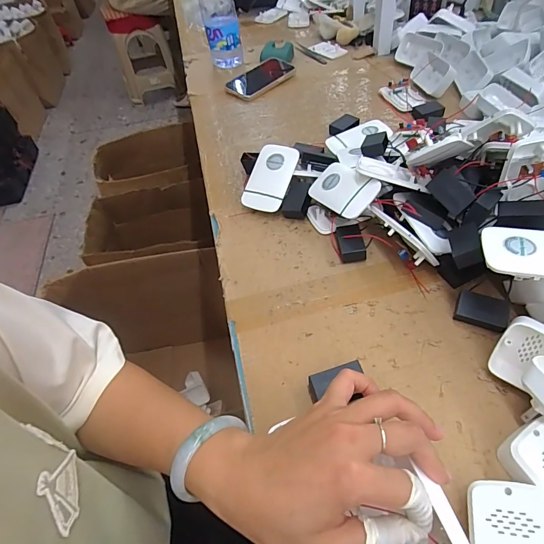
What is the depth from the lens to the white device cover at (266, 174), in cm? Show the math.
Edges: (283, 145), (257, 211)
Physical size across the line of sight ~ 9.5 cm
Size in pixels = sqrt((283 - 257)**2 + (211 - 145)**2) = 71 px
Focal length ~ 370 px
Depth = focal length * physical size / size in pixels = 370 * 9.5 / 71 = 49.5 cm
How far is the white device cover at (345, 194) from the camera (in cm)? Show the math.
Edges: (320, 175), (370, 203)
Physical size across the line of sight ~ 7.2 cm
Size in pixels = sqrt((370 - 320)**2 + (203 - 175)**2) = 57 px
Depth = focal length * physical size / size in pixels = 370 * 7.2 / 57 = 46.7 cm
